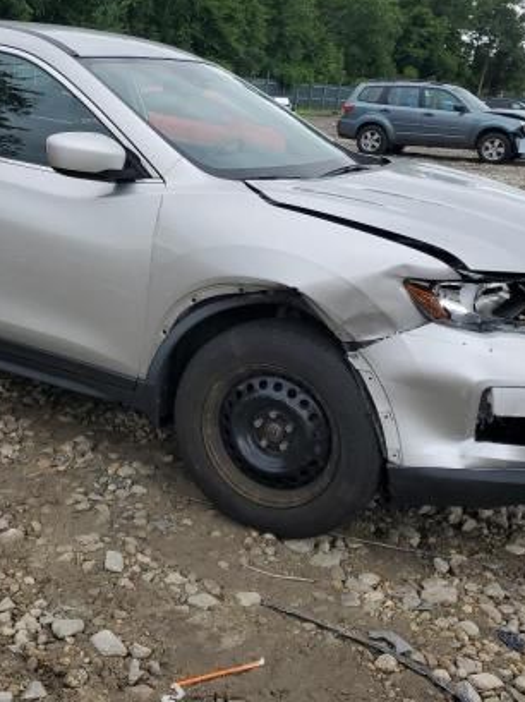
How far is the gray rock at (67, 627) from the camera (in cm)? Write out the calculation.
Endpoints: (50, 626), (84, 627)
True size ≈ 10.3 cm
Apparent size = √((84 − 50)² + (627 − 626)²) = 34 px
Focal length ≈ 890 px
Distance from the camera = focal length × true size / apparent size = 890 × 10.3 / 34 = 269.6 cm
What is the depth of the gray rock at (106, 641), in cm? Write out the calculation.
Endpoints: (91, 643), (123, 643)
True size ≈ 9.5 cm
Apparent size = 123 − 91 = 32 px
Distance from the camera = focal length × true size / apparent size = 890 × 9.5 / 32 = 264.2 cm
